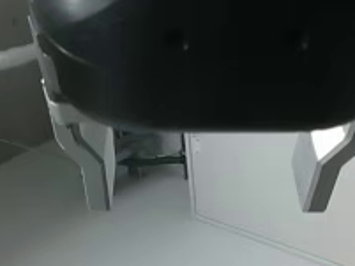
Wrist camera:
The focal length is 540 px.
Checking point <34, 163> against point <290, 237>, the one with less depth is point <290, 237>.
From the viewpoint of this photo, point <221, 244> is 1.81 m away.
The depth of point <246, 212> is 1.78 m.
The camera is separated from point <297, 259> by 1.69 m.
